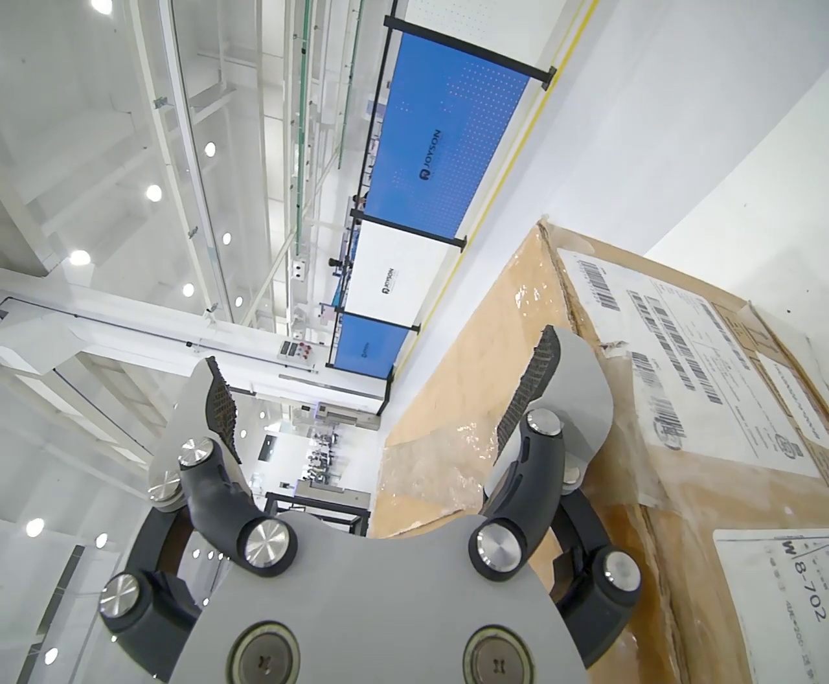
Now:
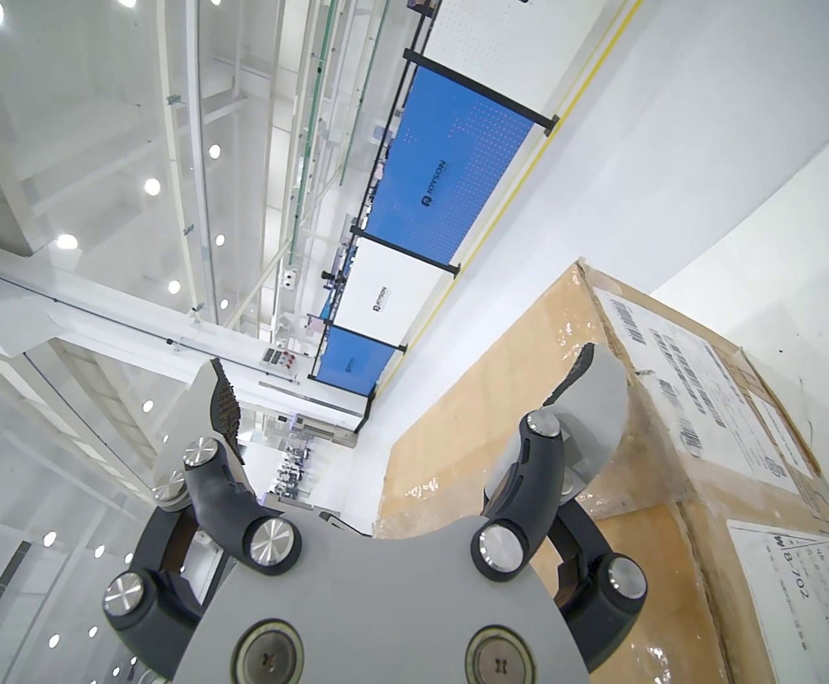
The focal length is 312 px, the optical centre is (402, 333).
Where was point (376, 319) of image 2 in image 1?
[386, 302]
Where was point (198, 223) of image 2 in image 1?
[201, 224]
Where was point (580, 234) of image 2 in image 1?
[587, 192]
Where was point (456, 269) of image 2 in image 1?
[462, 242]
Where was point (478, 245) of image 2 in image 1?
[483, 215]
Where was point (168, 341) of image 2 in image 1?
[188, 343]
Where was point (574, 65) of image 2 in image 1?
[568, 10]
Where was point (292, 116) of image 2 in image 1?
[282, 103]
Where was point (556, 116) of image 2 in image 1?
[552, 68]
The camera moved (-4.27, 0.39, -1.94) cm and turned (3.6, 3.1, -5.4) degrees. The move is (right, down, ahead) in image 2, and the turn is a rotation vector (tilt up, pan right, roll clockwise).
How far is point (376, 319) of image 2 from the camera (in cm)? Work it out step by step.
Match in image 1: (386, 302)
Lens distortion: small
With the camera's turn undone = (386, 302) rotated by (-3.6, -3.1, 5.4) degrees = (371, 319)
Disparity in x = 371 - 376 = -5 px, too small to triangulate
Depth by eye ≈ 350.8 cm
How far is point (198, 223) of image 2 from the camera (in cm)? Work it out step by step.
Match in image 1: (201, 224)
Lens distortion: small
With the camera's turn undone = (201, 224) rotated by (-3.6, -3.1, 5.4) degrees = (192, 223)
Disparity in x = 192 - 198 = -6 px, too small to triangulate
Depth by eye ≈ 360.9 cm
